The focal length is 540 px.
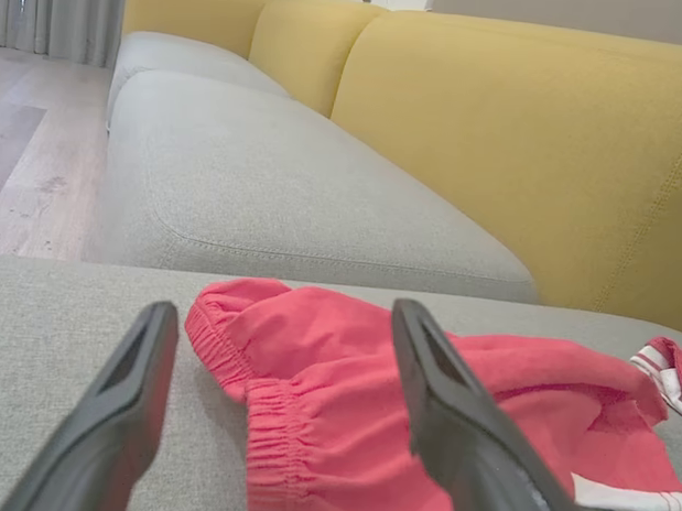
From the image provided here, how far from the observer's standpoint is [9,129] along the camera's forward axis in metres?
1.667

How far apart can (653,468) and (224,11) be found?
2658 millimetres

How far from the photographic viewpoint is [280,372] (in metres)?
0.235

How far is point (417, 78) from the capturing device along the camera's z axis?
125.0 cm

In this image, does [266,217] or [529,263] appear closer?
[266,217]

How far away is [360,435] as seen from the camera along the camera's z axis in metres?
0.191

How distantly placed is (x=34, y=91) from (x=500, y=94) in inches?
80.25

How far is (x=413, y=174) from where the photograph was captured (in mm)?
1186

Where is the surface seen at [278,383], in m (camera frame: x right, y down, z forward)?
(-0.025, 0.052, 0.214)

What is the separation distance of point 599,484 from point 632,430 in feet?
0.171

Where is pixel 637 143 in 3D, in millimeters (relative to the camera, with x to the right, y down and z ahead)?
(383, -144, 742)

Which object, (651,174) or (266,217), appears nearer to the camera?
(266,217)

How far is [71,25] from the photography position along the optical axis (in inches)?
119.18

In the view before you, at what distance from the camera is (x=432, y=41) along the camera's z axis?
1.231m

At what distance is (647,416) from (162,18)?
266.5 centimetres

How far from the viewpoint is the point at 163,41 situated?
209.4 centimetres

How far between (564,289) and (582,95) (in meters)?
0.285

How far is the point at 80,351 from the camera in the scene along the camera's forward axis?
0.264 metres

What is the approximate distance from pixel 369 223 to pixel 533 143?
1.177ft

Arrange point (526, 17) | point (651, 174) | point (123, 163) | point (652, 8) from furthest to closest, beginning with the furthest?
point (526, 17) > point (652, 8) > point (123, 163) > point (651, 174)

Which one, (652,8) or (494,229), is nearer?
(494,229)

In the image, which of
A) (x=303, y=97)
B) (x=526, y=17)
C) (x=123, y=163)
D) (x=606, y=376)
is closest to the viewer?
(x=606, y=376)

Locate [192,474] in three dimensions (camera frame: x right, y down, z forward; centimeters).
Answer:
(-6.1, 9.1, 21.4)
